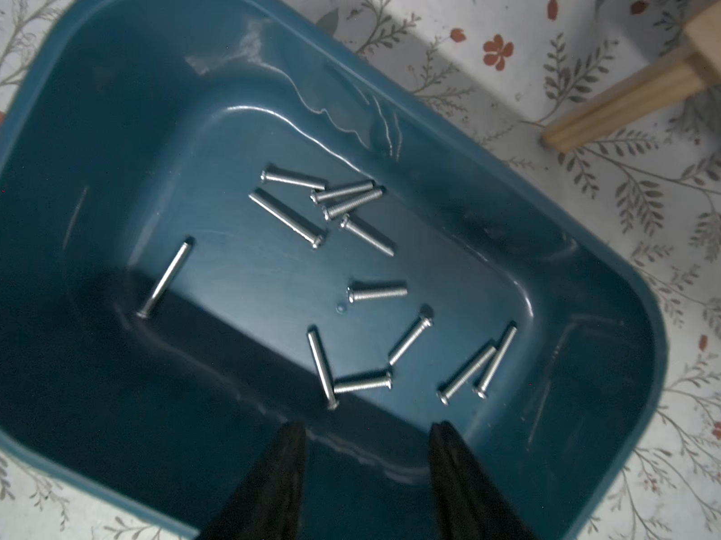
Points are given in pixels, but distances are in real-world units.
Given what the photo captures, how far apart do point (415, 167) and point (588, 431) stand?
0.461 ft

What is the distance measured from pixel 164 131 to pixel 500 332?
0.200 metres

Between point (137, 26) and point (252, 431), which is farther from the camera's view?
point (252, 431)

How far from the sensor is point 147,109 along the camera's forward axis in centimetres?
12.2

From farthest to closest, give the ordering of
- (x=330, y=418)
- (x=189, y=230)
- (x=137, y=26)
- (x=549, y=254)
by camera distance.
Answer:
(x=330, y=418) → (x=189, y=230) → (x=549, y=254) → (x=137, y=26)

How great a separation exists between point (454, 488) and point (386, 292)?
0.356 ft

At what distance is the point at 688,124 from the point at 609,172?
5.7 centimetres

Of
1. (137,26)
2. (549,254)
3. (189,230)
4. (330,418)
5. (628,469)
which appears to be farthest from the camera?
(628,469)

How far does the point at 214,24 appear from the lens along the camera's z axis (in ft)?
0.335

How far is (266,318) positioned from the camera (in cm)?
17.0

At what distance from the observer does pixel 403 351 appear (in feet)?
0.582

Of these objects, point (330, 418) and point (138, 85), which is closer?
point (138, 85)

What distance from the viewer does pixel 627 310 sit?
123 millimetres

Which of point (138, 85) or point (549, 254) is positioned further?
point (549, 254)

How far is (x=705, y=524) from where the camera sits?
0.210 meters

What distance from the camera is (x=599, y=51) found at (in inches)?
6.67

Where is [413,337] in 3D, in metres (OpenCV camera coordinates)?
(0.031, 0.037, 0.177)

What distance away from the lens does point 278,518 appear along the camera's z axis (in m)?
0.066

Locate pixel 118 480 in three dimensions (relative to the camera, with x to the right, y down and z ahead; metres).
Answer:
(-0.086, 0.070, 0.113)

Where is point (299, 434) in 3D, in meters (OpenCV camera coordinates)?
(-0.016, 0.041, 0.083)

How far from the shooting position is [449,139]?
100 mm

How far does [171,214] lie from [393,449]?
0.575 ft

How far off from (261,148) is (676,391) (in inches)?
11.64
